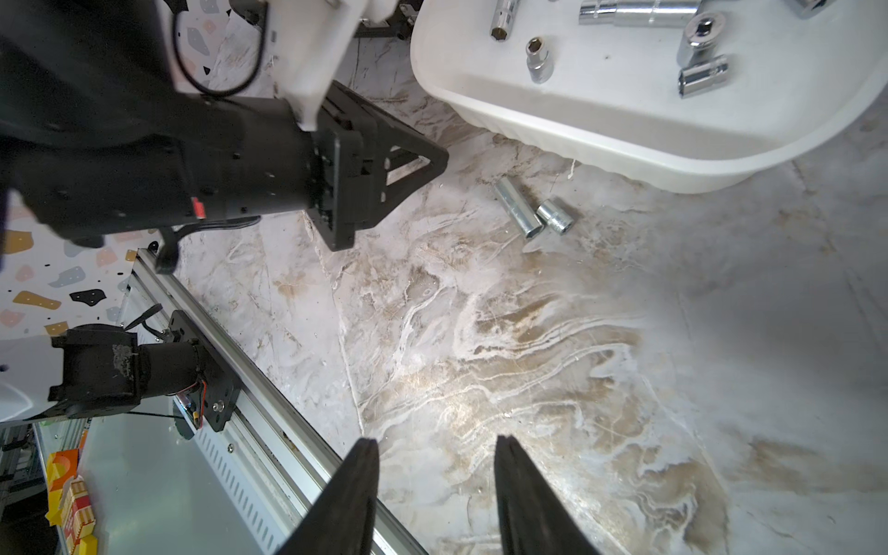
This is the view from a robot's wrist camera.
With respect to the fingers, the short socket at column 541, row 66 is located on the right.
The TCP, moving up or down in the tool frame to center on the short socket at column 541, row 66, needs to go 11.4 centimeters up.
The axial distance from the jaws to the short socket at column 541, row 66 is 20.9 centimeters.
